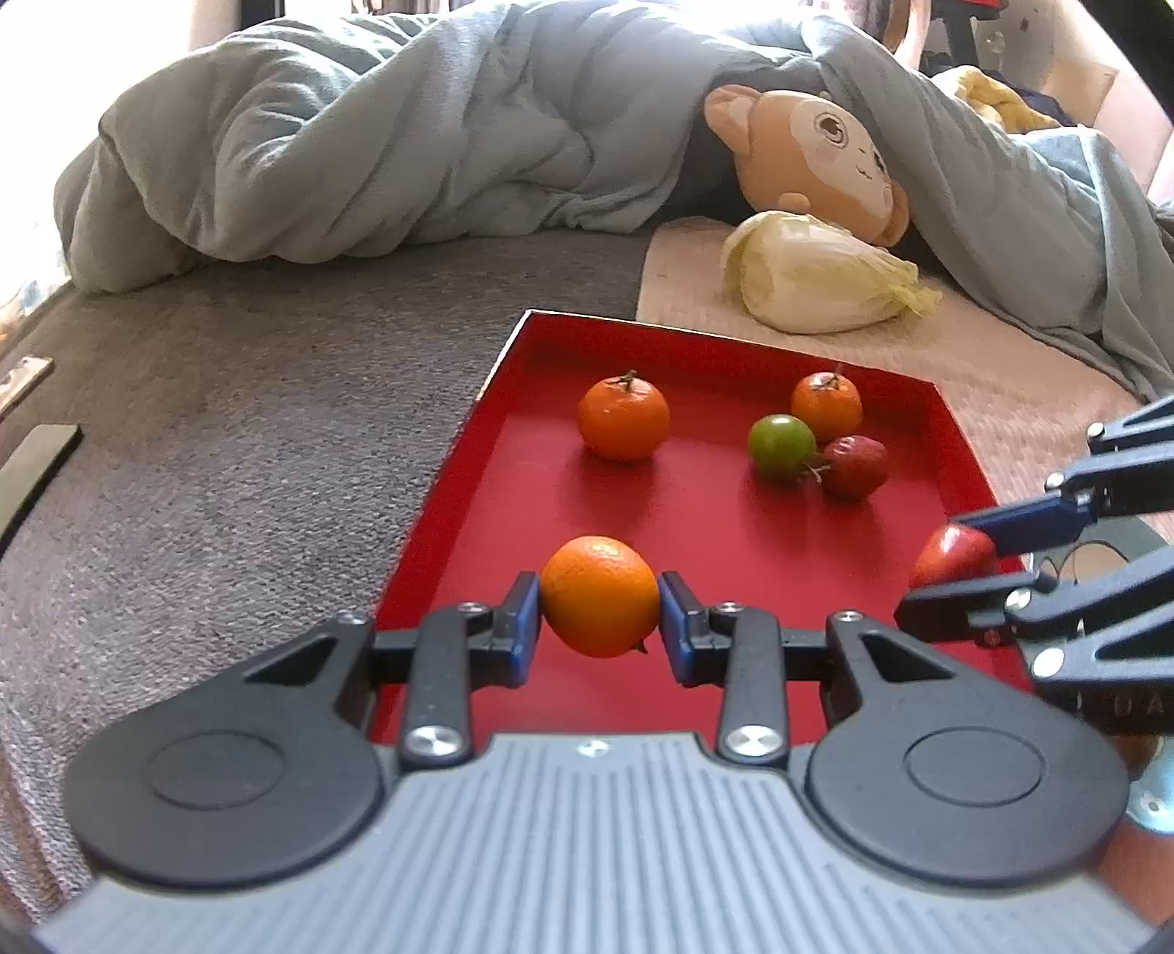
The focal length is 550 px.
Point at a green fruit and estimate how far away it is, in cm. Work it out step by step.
Position in the image: (782, 446)
Edges: (778, 414), (786, 483)
Apparent size = √((786 - 778)² + (483 - 414)²) = 69 px
Physical size ≈ 3.2 cm
Distance = focal length · physical size / apparent size = 550 · 3.2 / 69 = 25.5 cm
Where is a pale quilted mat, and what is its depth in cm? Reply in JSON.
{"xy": [1028, 412], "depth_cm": 31.8}
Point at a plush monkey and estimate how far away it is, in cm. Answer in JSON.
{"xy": [815, 158], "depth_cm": 38.9}
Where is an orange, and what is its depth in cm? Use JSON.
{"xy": [600, 596], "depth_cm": 13.7}
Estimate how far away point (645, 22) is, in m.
0.42
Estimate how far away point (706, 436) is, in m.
0.27
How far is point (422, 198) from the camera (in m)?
0.38
